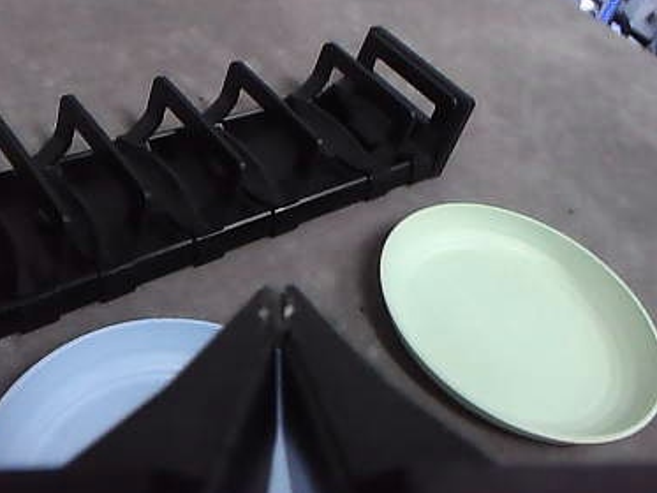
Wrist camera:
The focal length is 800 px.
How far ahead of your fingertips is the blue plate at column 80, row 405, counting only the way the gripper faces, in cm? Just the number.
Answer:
23.5
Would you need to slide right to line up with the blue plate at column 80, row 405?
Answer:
nope
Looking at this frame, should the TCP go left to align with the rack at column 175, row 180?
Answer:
yep
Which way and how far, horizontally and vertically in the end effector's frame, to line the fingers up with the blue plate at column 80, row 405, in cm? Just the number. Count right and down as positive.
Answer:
-10.4, 20.2
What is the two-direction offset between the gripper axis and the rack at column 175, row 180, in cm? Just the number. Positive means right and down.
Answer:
-7.0, 13.6
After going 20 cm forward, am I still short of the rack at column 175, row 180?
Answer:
yep
